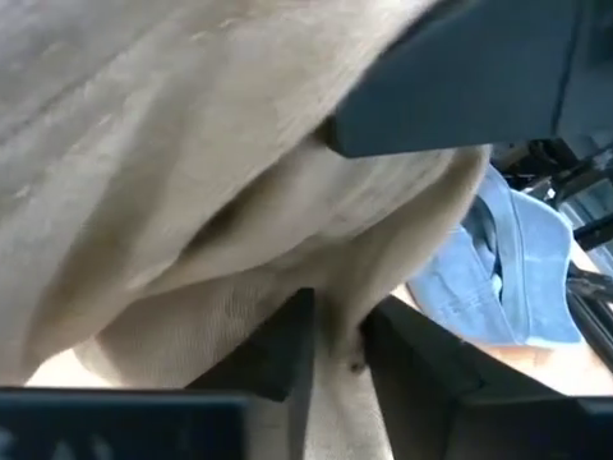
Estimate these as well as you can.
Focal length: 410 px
- At what distance from the camera does the spot at (258,332) appear?
1: 138 millimetres 2: 250 millimetres 3: 76 millimetres 4: 454 millimetres
- 3: 76 millimetres
- I need the depth offset of the spot at (516,285) relative to the spot at (438,99), please.
1: 246 millimetres 2: 426 millimetres 3: 737 millimetres
- 2: 426 millimetres
- Depth to the spot at (36,412), please.
1: 48 millimetres 2: 34 millimetres
- 2: 34 millimetres
- Less than 90 millimetres between the lens and the spot at (428,369)?
1: No 2: Yes
- 2: Yes
